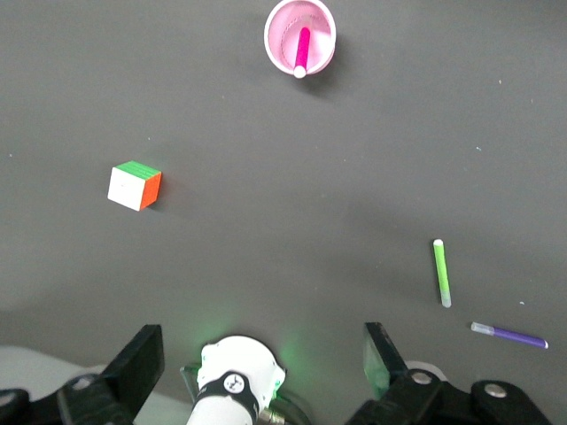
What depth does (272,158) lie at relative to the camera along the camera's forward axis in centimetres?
58.1

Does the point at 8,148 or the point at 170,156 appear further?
the point at 8,148

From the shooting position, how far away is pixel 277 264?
648 millimetres

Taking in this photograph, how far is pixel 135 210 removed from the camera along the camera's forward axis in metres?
0.66

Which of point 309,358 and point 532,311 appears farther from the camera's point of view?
point 309,358

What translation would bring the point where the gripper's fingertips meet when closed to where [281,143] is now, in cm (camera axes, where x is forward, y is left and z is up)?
(40.6, -0.2, 18.2)

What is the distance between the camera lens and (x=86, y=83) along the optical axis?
589 millimetres

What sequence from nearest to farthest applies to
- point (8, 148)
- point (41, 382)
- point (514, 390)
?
point (514, 390) < point (8, 148) < point (41, 382)

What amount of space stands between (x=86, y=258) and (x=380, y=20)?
0.71 m

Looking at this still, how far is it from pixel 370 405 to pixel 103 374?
0.286ft

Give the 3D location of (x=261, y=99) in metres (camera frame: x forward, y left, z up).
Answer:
(0.551, 0.039, 0.188)

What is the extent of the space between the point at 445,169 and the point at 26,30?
2.396 ft

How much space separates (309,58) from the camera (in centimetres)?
51.0

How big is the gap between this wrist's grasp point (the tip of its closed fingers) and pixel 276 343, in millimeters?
586

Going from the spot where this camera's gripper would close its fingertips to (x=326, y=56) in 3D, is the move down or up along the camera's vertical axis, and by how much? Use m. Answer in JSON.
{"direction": "up", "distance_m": 0.276}

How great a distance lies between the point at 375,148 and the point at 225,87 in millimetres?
261

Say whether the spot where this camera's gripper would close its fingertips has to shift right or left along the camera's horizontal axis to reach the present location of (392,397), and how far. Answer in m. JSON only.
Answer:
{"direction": "right", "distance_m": 0.040}

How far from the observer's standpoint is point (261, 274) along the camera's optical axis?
0.66 m

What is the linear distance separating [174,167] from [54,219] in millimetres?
304

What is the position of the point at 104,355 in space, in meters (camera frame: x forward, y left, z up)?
(0.812, 0.433, -0.332)

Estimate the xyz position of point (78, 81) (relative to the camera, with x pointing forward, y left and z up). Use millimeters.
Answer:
(591, 361, 234)

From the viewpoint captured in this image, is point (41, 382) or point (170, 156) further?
point (41, 382)

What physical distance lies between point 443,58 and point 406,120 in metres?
0.10

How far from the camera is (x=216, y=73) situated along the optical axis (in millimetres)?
549

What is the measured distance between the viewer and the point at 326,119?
545mm

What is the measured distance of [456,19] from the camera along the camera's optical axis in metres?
0.47

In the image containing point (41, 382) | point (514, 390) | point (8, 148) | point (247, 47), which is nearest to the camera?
point (514, 390)
